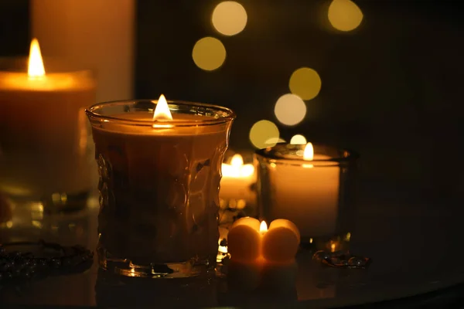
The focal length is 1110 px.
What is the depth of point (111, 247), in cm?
60.7
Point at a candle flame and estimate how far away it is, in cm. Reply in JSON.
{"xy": [35, 61], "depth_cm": 75.3}
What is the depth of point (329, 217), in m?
0.687
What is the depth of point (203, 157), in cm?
61.1
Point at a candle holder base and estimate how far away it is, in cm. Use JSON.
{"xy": [154, 267], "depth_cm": 60.1}
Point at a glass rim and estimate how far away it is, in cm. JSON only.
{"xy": [170, 102], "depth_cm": 65.9}
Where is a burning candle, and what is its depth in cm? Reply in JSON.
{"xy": [159, 185], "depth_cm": 59.9}
